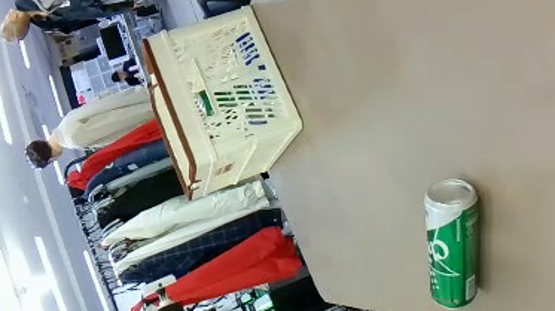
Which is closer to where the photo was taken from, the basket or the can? The can.
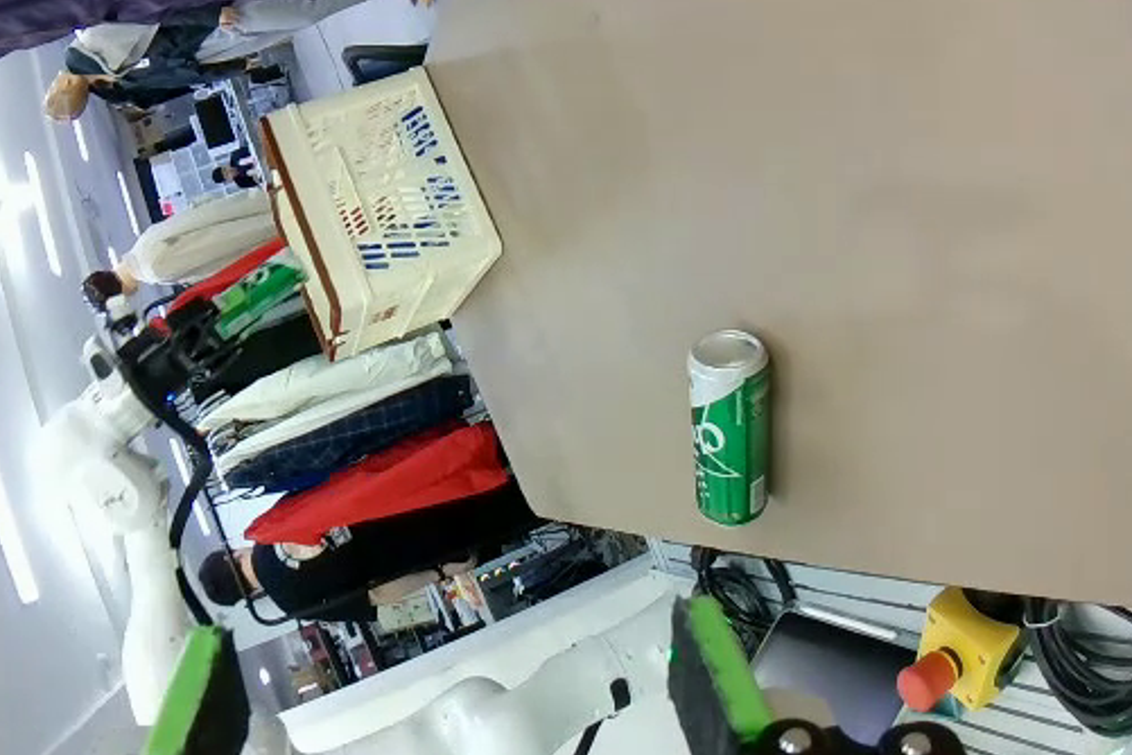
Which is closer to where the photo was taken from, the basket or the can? The can.
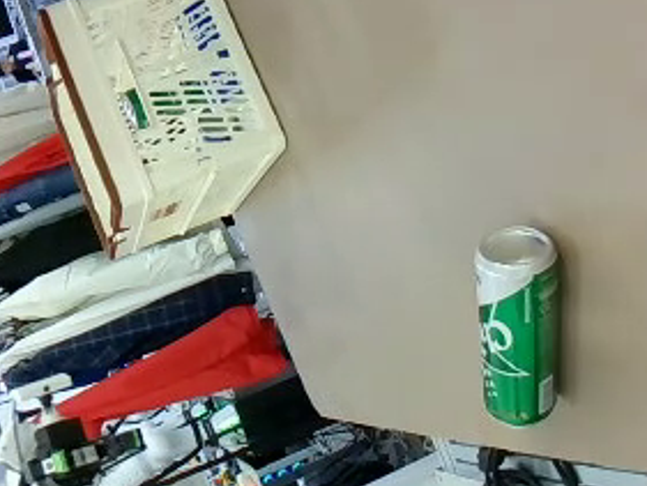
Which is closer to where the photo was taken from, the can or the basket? The can.
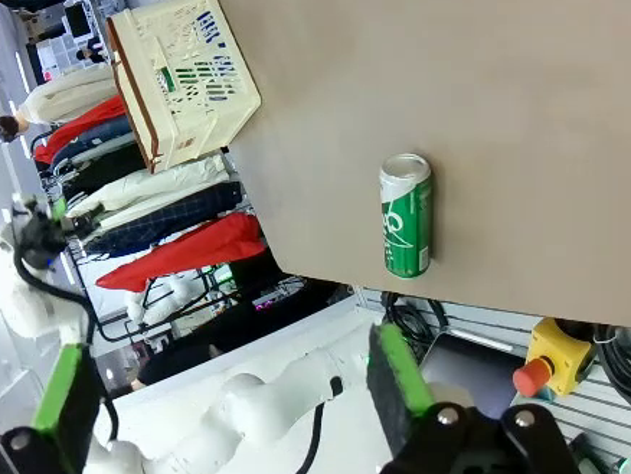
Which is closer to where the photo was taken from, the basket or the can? The can.
